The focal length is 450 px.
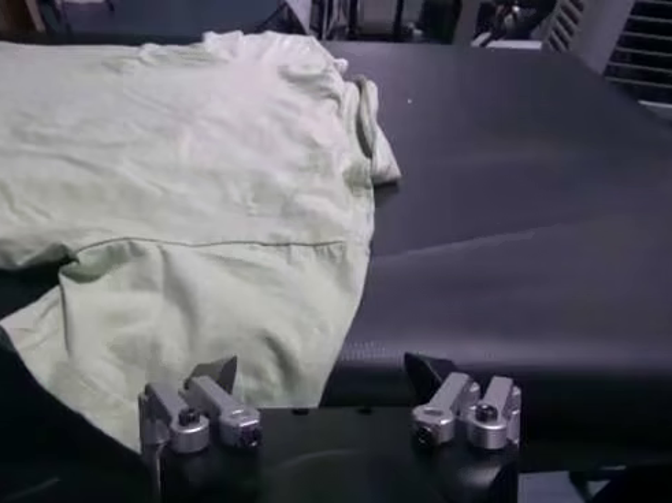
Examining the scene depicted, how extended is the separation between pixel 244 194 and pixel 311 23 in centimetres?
309.5

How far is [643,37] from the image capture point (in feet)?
3.454

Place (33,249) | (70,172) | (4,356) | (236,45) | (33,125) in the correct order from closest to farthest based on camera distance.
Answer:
(4,356)
(33,249)
(70,172)
(33,125)
(236,45)

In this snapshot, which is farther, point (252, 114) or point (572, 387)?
point (252, 114)

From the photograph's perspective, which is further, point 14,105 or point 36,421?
point 14,105

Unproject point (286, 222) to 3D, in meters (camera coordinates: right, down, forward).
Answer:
(-0.035, -0.021, 0.315)

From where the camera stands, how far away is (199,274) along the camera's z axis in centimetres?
26.3

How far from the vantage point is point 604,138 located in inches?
18.69

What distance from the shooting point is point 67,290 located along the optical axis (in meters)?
0.242

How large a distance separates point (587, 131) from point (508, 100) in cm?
9.6

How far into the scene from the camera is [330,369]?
23.2cm

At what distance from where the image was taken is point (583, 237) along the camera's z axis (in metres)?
0.343

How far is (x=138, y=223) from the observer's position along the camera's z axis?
0.304 metres

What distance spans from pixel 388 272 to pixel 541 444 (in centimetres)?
13.1

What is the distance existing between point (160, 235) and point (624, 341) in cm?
29.0

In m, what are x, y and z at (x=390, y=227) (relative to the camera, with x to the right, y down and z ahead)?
(0.039, -0.017, 0.336)

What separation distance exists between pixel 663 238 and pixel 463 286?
0.172 meters

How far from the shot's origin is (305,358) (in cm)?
22.9

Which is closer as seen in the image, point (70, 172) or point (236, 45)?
point (70, 172)

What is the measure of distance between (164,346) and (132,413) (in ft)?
0.123

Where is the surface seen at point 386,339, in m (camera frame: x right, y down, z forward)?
(0.028, 0.049, 0.253)

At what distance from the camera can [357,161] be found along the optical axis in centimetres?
37.3

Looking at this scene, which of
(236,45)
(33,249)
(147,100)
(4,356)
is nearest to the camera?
(4,356)
